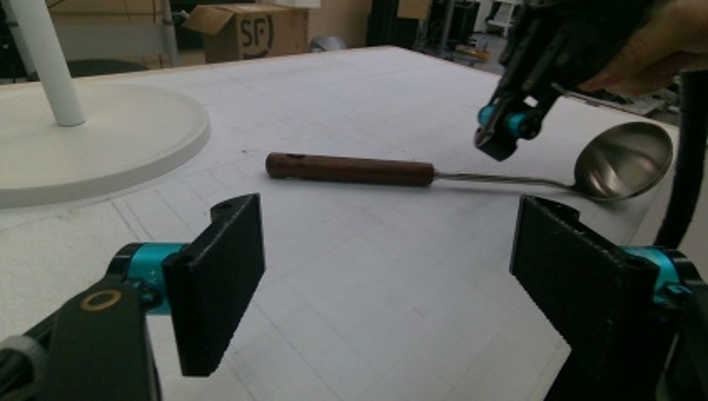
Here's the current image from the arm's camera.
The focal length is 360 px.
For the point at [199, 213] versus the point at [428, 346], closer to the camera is the point at [428, 346].
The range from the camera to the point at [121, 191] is 24.4 cm.
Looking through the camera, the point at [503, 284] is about 20.6 cm away.
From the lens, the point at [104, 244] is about 20.1 cm away.
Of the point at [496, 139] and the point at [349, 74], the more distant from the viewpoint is the point at [349, 74].
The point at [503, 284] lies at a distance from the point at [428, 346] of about 6.7 cm.
